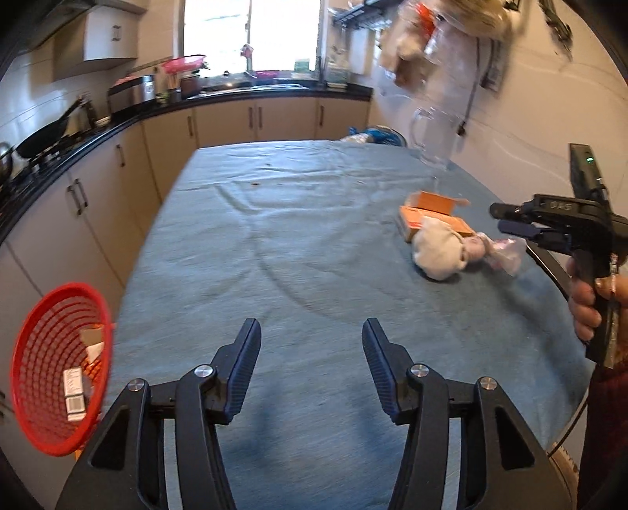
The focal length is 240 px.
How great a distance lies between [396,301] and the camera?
21.5 cm

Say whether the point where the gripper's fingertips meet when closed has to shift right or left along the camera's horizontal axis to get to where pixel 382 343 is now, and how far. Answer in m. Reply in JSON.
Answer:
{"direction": "right", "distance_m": 0.029}

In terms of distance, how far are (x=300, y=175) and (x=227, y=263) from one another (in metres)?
0.23

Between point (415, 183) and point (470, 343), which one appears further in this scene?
point (415, 183)

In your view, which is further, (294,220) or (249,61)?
(249,61)

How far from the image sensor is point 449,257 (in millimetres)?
220

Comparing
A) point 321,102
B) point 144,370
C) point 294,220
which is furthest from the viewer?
point 321,102

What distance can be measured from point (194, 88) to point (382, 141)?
134.2 centimetres

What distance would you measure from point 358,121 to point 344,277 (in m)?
1.44

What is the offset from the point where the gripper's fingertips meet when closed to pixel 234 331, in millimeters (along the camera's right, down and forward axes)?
(-62, 21, 51)

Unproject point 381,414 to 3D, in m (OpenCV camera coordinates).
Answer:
(0.049, 0.107, 0.139)

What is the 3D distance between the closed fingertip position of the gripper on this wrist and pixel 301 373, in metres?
0.06

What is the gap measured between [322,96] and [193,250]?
1358mm

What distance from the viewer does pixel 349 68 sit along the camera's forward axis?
1329mm

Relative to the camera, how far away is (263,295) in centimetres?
20.9

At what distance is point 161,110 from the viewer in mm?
1001

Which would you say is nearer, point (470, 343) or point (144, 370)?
point (144, 370)

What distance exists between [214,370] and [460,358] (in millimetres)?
196

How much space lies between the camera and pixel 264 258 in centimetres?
24.3

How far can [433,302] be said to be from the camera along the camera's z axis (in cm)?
21.6

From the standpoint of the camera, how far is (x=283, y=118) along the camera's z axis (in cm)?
124.2

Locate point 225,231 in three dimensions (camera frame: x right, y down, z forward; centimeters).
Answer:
(-10.3, -3.6, 27.1)

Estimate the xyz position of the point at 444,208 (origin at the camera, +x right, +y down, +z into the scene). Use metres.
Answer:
(0.185, -0.075, 0.295)

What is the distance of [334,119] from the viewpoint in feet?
4.26

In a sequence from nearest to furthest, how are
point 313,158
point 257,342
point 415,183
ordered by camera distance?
point 257,342
point 415,183
point 313,158

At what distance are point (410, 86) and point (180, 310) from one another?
1219 mm

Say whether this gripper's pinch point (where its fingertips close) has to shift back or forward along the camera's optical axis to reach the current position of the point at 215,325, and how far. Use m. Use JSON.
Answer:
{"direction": "forward", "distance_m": 0.052}
